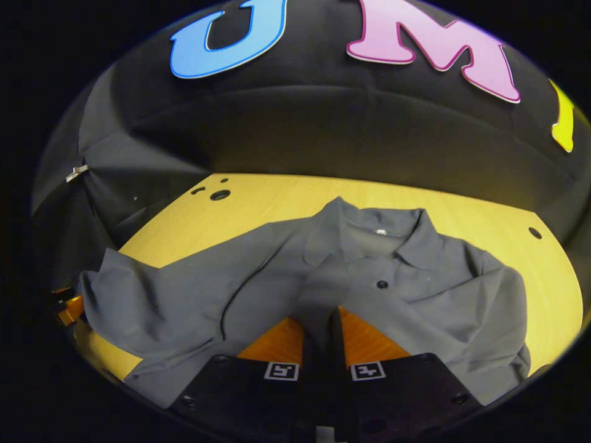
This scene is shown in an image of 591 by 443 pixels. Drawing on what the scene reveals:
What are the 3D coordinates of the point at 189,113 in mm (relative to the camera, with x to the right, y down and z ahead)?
(-274, -303, 368)

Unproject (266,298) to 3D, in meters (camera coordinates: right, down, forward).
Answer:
(-0.036, 0.103, 0.219)

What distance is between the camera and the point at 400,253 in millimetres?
256

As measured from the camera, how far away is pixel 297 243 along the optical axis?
29.5 cm

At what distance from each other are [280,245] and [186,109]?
441 millimetres

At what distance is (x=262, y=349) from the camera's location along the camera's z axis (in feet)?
0.269

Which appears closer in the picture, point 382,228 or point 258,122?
point 382,228

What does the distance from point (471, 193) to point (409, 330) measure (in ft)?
1.516

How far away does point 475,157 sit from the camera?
28.1cm

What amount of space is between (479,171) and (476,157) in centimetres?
5.1

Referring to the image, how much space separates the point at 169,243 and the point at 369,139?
1.543 ft

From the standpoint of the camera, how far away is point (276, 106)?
1.114 feet

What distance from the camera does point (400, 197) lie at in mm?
395

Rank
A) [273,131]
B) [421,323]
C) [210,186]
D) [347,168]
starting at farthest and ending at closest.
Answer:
[210,186] → [347,168] → [273,131] → [421,323]

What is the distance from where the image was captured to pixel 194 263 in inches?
10.74

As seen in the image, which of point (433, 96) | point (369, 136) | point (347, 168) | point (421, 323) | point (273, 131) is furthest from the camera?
point (347, 168)

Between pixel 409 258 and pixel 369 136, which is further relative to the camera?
pixel 369 136

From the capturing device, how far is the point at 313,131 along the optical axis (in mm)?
380

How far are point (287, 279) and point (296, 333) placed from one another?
0.143 m

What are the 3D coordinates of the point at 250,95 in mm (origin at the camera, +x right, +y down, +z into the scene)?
(-101, -293, 320)

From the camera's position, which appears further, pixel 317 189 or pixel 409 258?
pixel 317 189

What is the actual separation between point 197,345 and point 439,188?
59.3cm

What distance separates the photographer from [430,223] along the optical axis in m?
0.290
